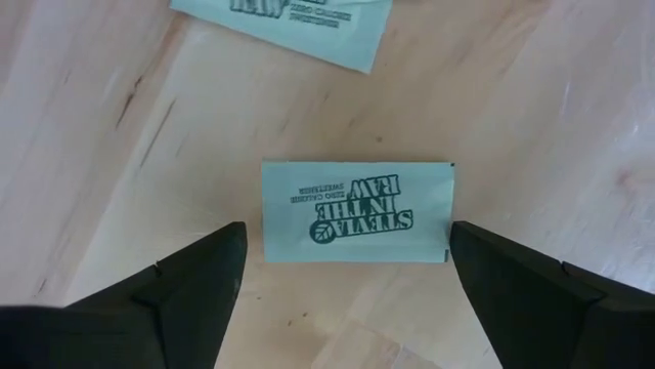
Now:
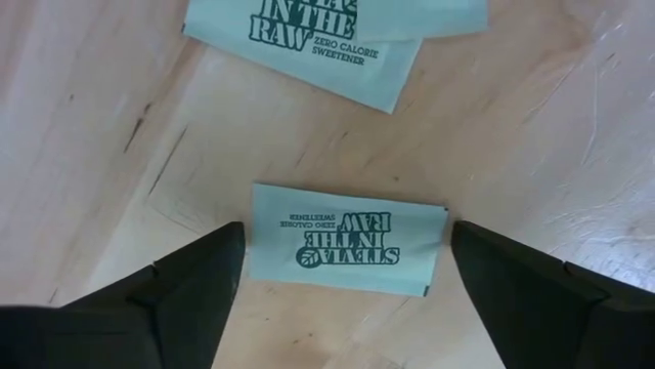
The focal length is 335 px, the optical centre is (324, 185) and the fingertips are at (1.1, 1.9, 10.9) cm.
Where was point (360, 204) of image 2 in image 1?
[367, 169]
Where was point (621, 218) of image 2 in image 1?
[610, 169]
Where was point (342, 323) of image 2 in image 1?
[337, 299]
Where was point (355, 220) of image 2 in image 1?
[364, 186]
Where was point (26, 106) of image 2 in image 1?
[23, 91]
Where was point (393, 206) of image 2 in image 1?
[399, 167]
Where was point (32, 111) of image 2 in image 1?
[29, 96]
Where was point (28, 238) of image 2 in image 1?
[19, 227]
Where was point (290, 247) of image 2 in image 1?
[302, 223]
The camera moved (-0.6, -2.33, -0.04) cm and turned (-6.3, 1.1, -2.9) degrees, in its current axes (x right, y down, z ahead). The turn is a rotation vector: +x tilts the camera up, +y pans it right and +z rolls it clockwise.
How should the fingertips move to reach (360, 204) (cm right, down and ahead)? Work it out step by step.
In image 1: (367, 169)
Lens distortion: small
With the camera's turn undone = (367, 169) rotated by (6.3, -1.1, 2.9) degrees = (363, 134)
Shift in y = 134 - 204 = -70 px
Pixels from centre = 134 - 185 = -51 px
Depth = (focal length * move down - pixels from centre * move ahead) / shift = (335 * (-2.33) - (-51) * (-0.04)) / (-70) = (-780.55 - 2.04) / (-70) = -782.59 / (-70) = 11.2 cm
Right of the camera = (x - centre x) * depth / focal length = (360 - 324) * 11.2 / 335 = 1.2 cm
Down from the camera = (y - centre y) * depth / focal length = (204 - 185) * 11.2 / 335 = 0.6 cm
Offset = (right, down, depth) - fingertips = (1.2, 0.6, 11.2) - (1.1, 1.9, 10.9) = (0.1, -1.3, 0.3) cm
Would the fingertips close on that exact spot? maybe
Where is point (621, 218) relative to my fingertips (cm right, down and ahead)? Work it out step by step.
In image 1: (610, 169)
Lens distortion: small
With the camera's turn undone = (610, 169) rotated by (6.3, -1.1, 2.9) degrees = (603, 147)
Shift in y = 147 - 218 = -71 px
Pixels from centre = 147 - 185 = -38 px
Depth = (focal length * move down - pixels from centre * move ahead) / shift = (335 * (-2.33) - (-38) * (-0.04)) / (-71) = (-780.55 - 1.52) / (-71) = -782.07 / (-71) = 11.0 cm
Right of the camera = (x - centre x) * depth / focal length = (621 - 324) * 11.0 / 335 = 9.8 cm
Down from the camera = (y - centre y) * depth / focal length = (218 - 185) * 11.0 / 335 = 1.1 cm
Offset = (right, down, depth) - fingertips = (9.8, 1.1, 11.0) - (1.1, 1.9, 10.9) = (8.7, -0.8, 0.1) cm
Would the fingertips close on that exact spot? no
